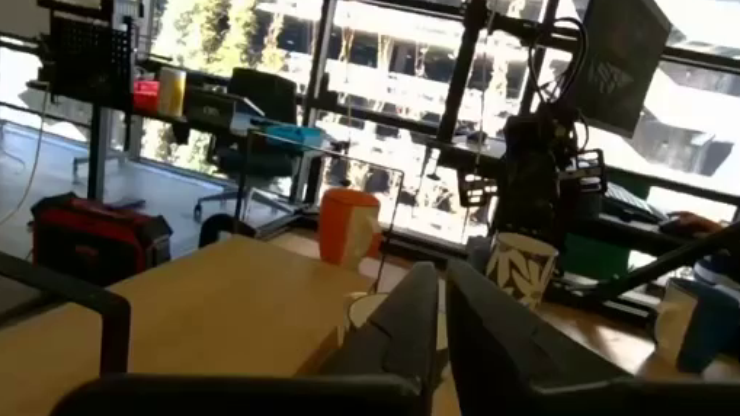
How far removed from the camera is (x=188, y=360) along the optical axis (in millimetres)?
354

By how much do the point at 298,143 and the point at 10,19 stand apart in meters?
2.977

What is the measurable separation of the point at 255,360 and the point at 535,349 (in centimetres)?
34.2

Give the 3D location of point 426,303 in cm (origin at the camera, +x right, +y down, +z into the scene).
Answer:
(1.0, 1.6, 8.2)

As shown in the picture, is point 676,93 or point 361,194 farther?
point 676,93

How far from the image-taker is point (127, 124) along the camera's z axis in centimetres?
380.6

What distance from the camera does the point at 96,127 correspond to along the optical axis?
2.688 m

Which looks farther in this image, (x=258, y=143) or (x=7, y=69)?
(x=7, y=69)

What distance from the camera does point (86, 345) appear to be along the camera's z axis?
0.347 metres

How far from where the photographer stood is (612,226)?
1125 millimetres

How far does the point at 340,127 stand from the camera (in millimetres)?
3592

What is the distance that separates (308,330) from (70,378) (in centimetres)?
17.9

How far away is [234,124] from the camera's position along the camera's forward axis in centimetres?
218.2

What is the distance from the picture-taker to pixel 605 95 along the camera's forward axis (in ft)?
3.761

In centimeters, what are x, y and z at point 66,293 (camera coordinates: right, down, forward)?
(-10.4, 2.9, 16.6)

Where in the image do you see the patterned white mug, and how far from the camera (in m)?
(521, 268), 0.593 m

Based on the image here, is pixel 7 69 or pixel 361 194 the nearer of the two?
pixel 361 194

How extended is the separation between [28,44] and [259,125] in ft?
8.284
